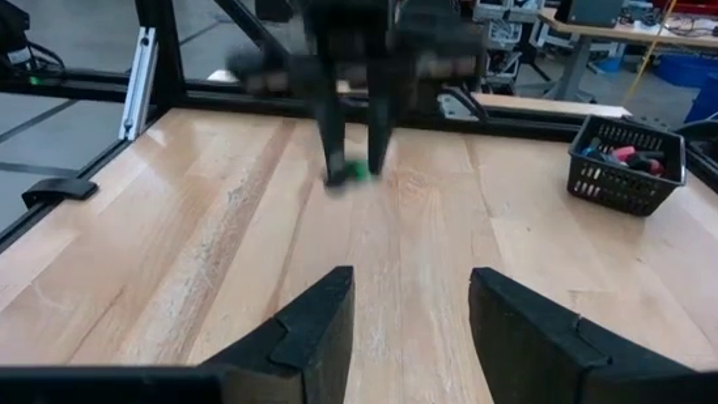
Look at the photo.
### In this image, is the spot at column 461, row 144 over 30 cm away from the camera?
yes

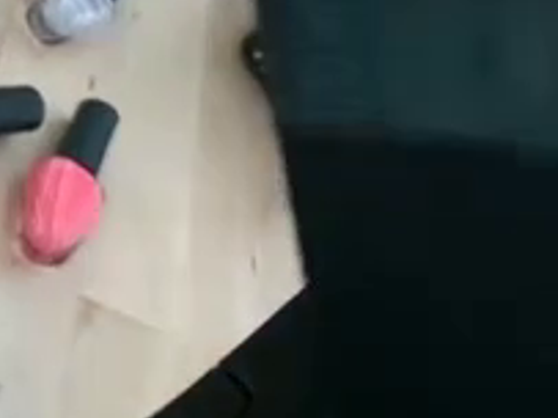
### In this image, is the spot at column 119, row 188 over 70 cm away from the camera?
no

